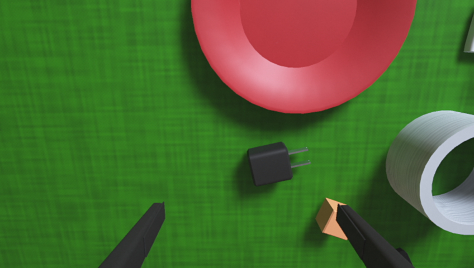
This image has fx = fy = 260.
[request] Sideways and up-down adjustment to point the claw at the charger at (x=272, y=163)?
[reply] 2.2 cm to the right; 0.4 cm up
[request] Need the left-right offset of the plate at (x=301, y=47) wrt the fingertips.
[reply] 4.5 cm to the right
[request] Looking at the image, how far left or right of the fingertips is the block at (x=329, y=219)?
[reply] 7.5 cm to the right
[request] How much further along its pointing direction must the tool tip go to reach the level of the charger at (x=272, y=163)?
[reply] 6.9 cm
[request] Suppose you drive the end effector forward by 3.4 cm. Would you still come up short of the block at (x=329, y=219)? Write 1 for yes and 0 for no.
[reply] 1
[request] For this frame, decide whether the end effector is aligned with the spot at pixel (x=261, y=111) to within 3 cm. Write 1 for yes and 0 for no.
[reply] 0
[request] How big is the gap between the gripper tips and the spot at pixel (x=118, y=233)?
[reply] 18.1 cm
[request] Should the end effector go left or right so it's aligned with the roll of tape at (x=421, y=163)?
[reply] Right
